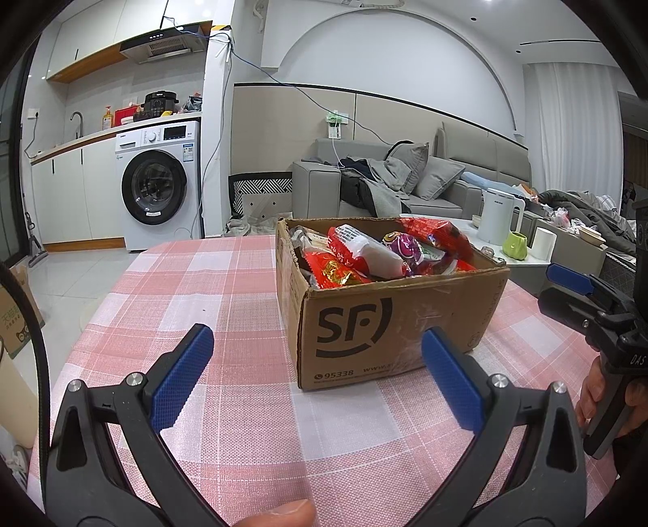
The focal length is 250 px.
> For point <128, 157> and point <323, 359>, which is farther from the camera?
Point <128, 157>
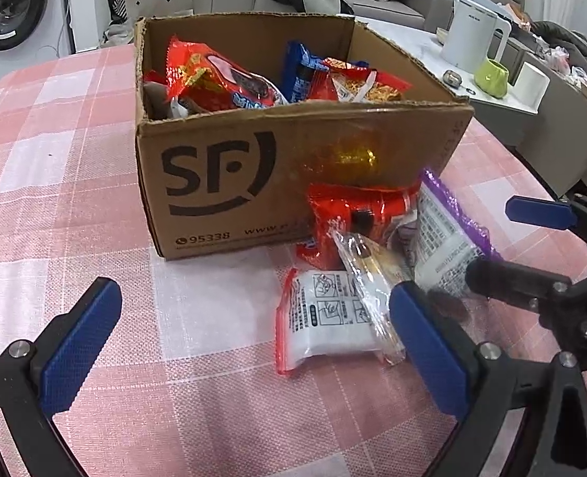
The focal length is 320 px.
> For point <445, 152> and point <381, 137>, which is farther from the camera?
Point <445, 152>
